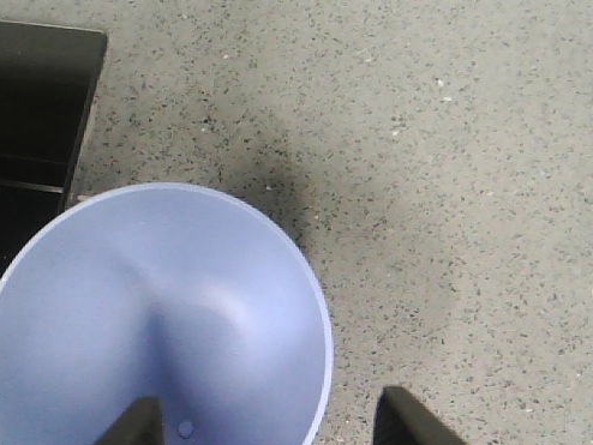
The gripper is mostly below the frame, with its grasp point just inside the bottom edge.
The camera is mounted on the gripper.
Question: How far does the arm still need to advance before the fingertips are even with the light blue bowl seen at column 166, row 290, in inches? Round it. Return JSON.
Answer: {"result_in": 7}

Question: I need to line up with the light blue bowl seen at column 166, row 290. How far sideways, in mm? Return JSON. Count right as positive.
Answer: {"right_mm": -53}

